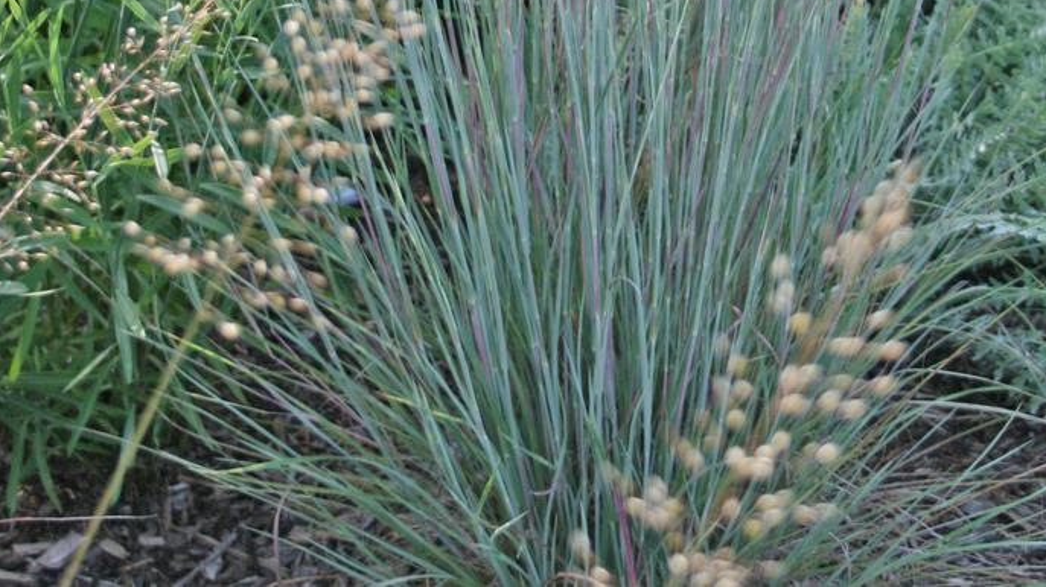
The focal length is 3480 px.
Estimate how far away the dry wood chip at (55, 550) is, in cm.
174.6
